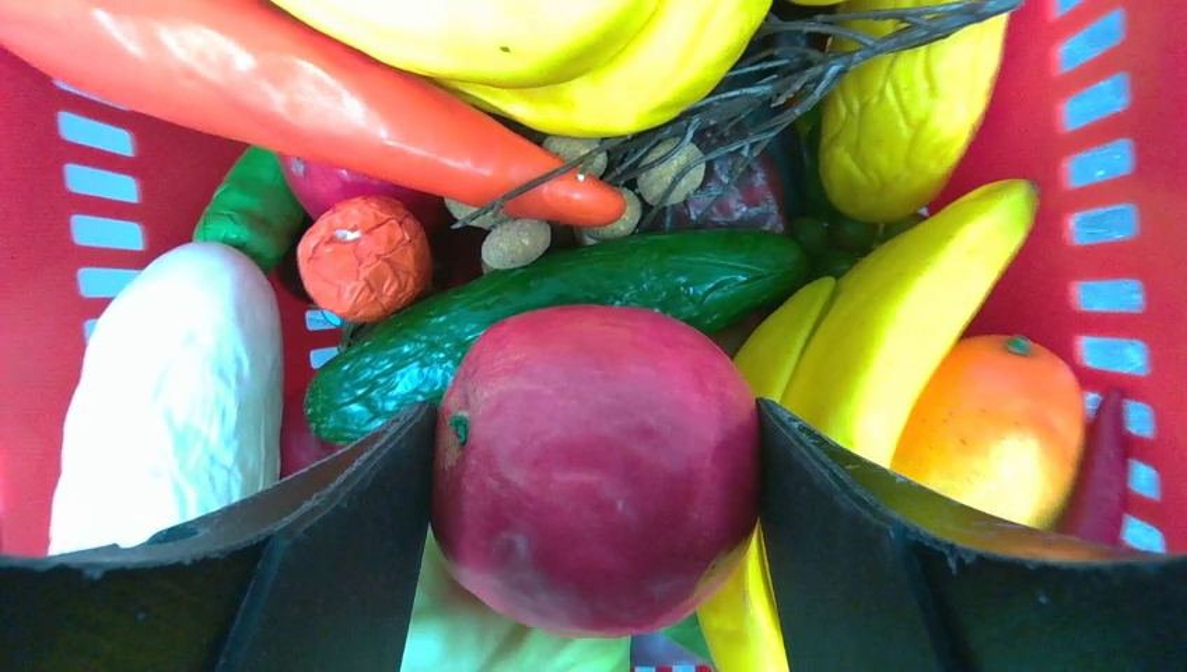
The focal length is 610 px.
width (the red round toy fruit at (595, 468)):
6.6cm.
the red round toy fruit at (595, 468) distance to camera:
11.2cm.
closer to camera (the cucumber at (703, 276) vs the carrot at (220, 66)):
The carrot.
